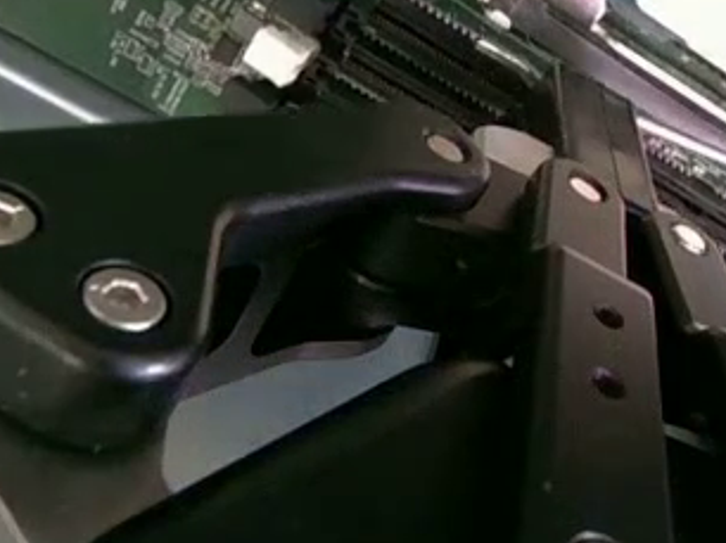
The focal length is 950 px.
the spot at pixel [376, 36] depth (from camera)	15.7 centimetres
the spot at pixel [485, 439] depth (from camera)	8.1 centimetres
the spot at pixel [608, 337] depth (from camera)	8.8 centimetres
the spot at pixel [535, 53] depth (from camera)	15.5 centimetres
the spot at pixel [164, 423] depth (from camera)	7.9 centimetres
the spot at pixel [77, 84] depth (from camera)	17.4 centimetres
